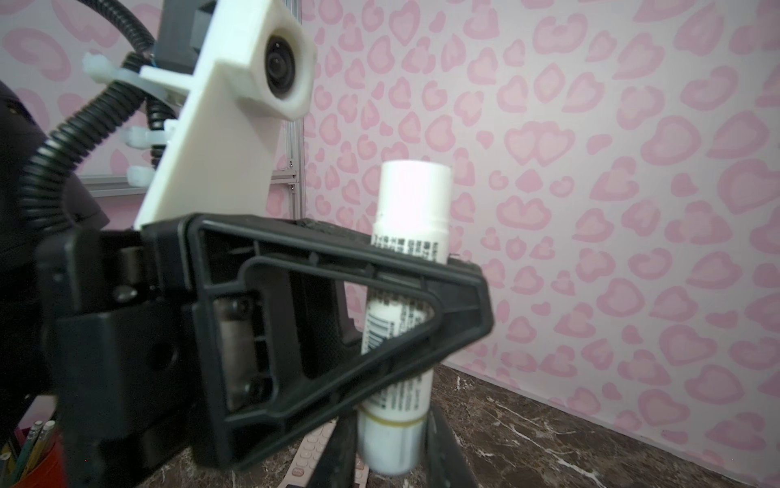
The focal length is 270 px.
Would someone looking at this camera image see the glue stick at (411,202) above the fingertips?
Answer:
Yes.
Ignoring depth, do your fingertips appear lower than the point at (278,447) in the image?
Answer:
No.
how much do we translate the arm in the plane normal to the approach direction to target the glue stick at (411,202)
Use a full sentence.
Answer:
To face the glue stick at (411,202) head-on, the hand should translate 0.8 centimetres to the right and 6.2 centimetres up.
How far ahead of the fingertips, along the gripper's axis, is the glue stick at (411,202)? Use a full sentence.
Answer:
Moving straight along its axis, the tool tip reaches the level of the glue stick at (411,202) after 1.6 centimetres.
